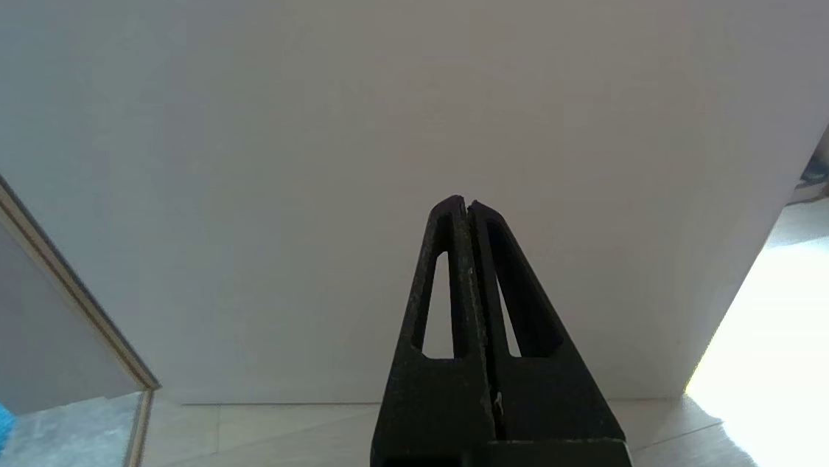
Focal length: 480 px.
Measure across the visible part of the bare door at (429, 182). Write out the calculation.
Physical size ≈ 91.1 cm
Opposite edges: (9, 182), (794, 182)
Size in the image = 794 − 9 = 785 px
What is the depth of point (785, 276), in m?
1.040
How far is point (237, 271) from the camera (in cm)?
64.3
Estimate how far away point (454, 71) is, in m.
0.457
